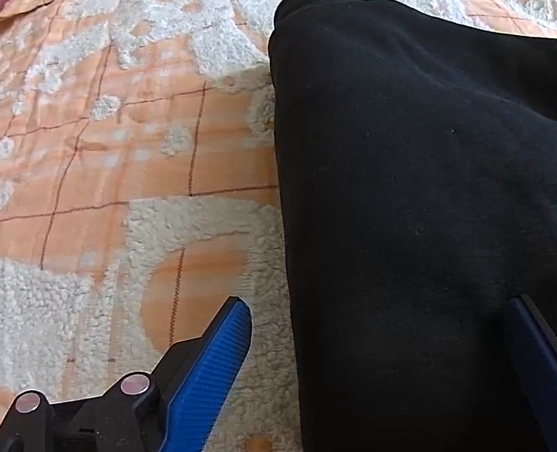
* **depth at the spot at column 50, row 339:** 163 mm
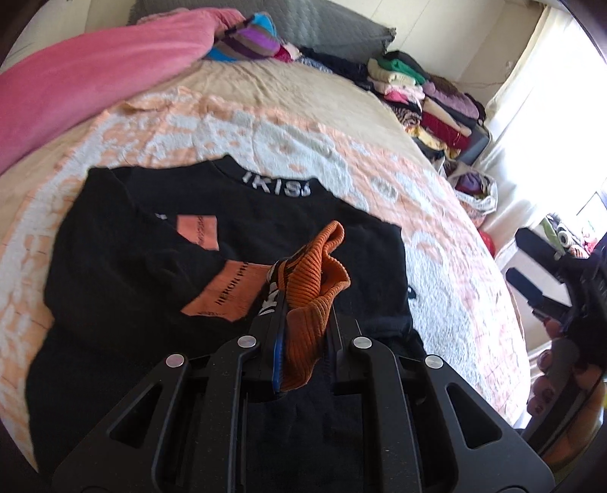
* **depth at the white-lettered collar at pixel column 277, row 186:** 285 mm
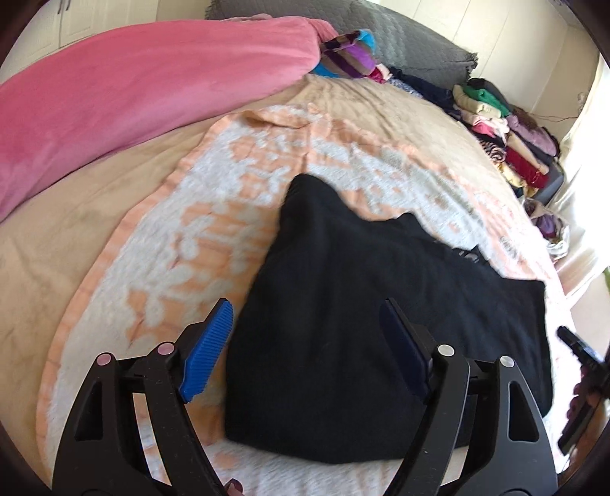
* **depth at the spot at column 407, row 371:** 72 mm
